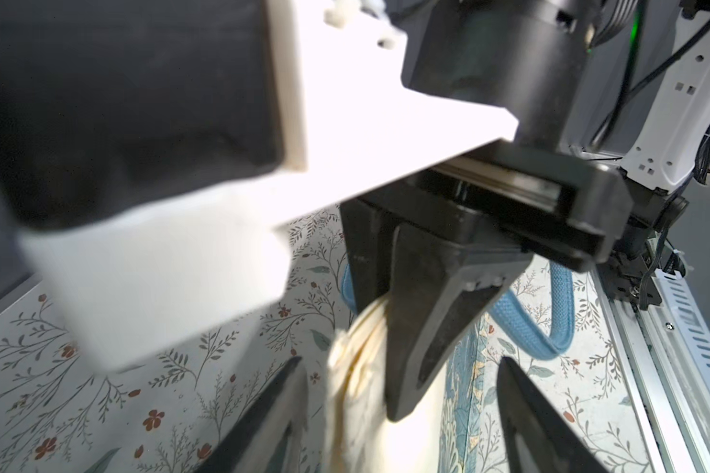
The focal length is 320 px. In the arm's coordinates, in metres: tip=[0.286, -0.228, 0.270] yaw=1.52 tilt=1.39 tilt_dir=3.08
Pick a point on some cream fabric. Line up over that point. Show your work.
Cream fabric: at (363, 401)
Going straight down, the gripper lands at: (399, 376)
Error right in the picture ~ -0.011 m
Error up in the picture ~ -0.005 m
Picture right, in the arm's axes = (cos(yaw), sin(yaw)) = (cos(1.52), sin(1.52)) = (0.051, 0.999)
Picture up, in the arm's axes = (-sin(yaw), cos(yaw)) = (-0.999, 0.051)
Move = error right * picture right + error up * picture up = -0.011 * (0.051, 0.999) + (-0.005) * (-0.999, 0.051) = (0.004, -0.011) m
Goal = tip + move = (0.286, -0.228) + (0.004, -0.011) = (0.290, -0.239) m
Distance to move = sqrt(0.004**2 + (-0.011)**2) = 0.012 m
Lined up before moving (within 0.02 m)? 0.012 < 0.02, so yes
